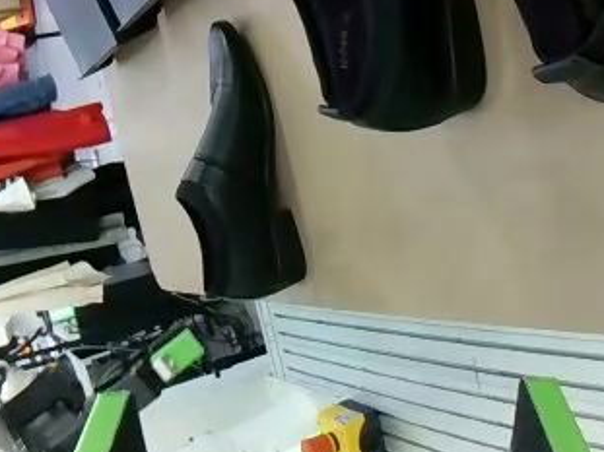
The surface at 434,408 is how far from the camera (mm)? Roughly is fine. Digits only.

806

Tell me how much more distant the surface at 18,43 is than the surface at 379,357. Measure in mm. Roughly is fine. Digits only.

1176

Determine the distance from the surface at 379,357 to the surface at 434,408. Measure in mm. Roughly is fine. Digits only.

106

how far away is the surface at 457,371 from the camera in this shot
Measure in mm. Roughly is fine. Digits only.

749

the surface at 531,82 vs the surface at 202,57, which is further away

surface at 202,57

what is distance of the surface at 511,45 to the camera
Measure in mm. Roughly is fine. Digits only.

399

